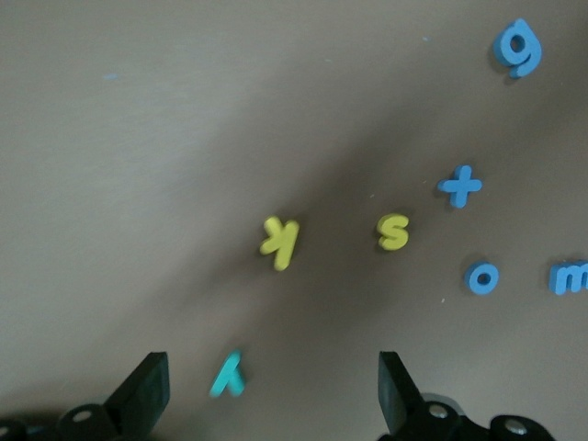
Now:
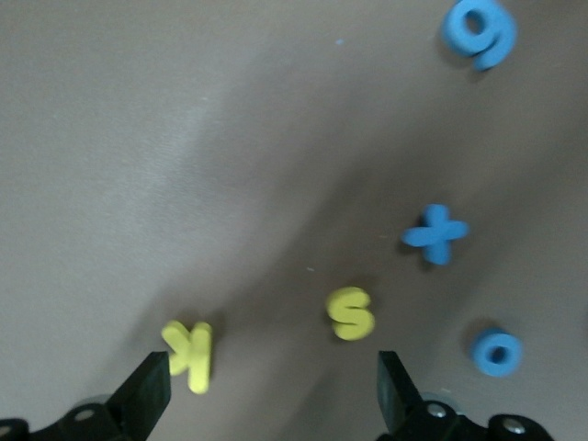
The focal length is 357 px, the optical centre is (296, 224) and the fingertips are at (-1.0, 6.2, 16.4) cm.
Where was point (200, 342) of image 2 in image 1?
[290, 233]
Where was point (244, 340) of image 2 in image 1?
[317, 238]
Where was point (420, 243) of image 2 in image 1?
[448, 190]
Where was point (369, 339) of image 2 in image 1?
[401, 252]
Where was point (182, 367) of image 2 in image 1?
[275, 247]
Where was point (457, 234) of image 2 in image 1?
[475, 188]
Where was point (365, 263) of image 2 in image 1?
[409, 198]
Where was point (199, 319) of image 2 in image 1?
[290, 218]
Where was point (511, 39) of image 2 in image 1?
[537, 60]
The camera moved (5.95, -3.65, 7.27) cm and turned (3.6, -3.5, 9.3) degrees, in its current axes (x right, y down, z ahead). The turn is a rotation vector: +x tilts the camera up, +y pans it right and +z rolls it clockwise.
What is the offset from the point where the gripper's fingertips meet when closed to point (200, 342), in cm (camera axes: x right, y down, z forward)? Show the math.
Same point in image 1: (290, 233)
Lens distortion: small
Without the rotation = (290, 233) rotated by (-3.6, 3.5, -9.3) degrees = (315, 255)
Parallax in x = 315 − 200 = 115 px
Pixels from centre = 315 − 296 = 19 px
Depth = (focal length × move right − pixels from centre × move ahead) / parallax = (357 × 5.95 − 19 × 7.27) / 115 = (2124.15 − 138.13) / 115 = 1986.02 / 115 = 17.3 cm
Right of the camera = (x − centre x) × depth / focal length = (200 − 296) × 17.3 / 357 = -4.7 cm
Down from the camera = (y − centre y) × depth / focal length = (342 − 224) × 17.3 / 357 = 5.7 cm
From the fingertips = (right, down, depth) − fingertips = (-4.7, 5.7, 17.3) − (-1.0, 6.2, 16.4) = (-3.7, -0.5, 0.9) cm
Between the fingers? maybe
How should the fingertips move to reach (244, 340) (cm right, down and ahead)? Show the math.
Same point in image 1: (317, 238)
Lens distortion: small
Without the rotation = (317, 238) rotated by (-3.6, 3.5, -9.3) degrees = (343, 255)
Parallax in x = 343 − 244 = 99 px
Pixels from centre = 343 − 296 = 47 px
Depth = (focal length × move right − pixels from centre × move ahead) / parallax = (357 × 5.95 − 47 × 7.27) / 99 = (2124.15 − 341.69) / 99 = 1782.46 / 99 = 18.0 cm
Right of the camera = (x − centre x) × depth / focal length = (244 − 296) × 18.0 / 357 = -2.6 cm
Down from the camera = (y − centre y) × depth / focal length = (340 − 224) × 18.0 / 357 = 5.8 cm
From the fingertips = (right, down, depth) − fingertips = (-2.6, 5.8, 18.0) − (-1.0, 6.2, 16.4) = (-1.6, -0.4, 1.6) cm
Between the fingers? no
